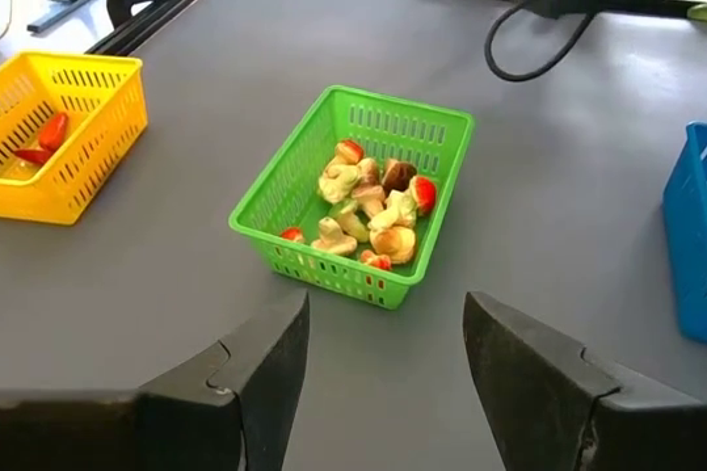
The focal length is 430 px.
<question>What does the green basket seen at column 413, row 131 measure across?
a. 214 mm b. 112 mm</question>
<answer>b</answer>
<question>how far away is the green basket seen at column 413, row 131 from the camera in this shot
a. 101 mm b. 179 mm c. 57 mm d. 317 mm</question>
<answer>d</answer>
